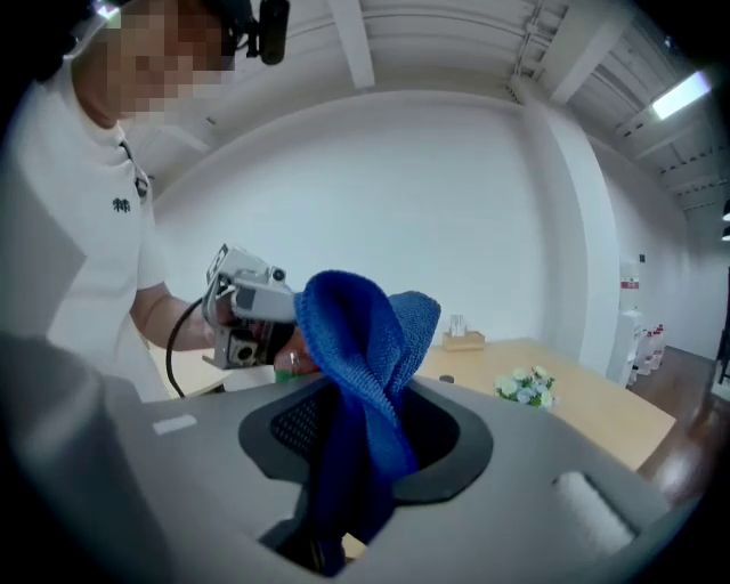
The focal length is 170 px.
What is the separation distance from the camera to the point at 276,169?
106.5 centimetres

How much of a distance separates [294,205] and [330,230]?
1.088 feet

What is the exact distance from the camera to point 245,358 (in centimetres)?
16.0

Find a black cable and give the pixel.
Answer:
[169,355]

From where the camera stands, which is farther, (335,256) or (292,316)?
(335,256)

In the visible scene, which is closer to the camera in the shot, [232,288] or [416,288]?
[232,288]

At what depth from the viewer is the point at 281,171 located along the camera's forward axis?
106.0 cm

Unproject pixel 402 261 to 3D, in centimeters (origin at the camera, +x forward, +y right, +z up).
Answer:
(97.5, 20.4, 15.5)

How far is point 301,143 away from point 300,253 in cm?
88.7

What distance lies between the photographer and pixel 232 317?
0.154 metres

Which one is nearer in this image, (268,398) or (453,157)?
(268,398)

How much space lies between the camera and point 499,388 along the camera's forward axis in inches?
12.82

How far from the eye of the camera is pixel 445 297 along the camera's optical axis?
95.2 centimetres

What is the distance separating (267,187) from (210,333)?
134.0cm

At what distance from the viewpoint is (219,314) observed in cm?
14.4

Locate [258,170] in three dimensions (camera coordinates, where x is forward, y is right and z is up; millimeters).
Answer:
(1087, -872, 951)

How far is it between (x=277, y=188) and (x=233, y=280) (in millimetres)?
1271

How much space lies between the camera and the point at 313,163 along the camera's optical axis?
1026 millimetres
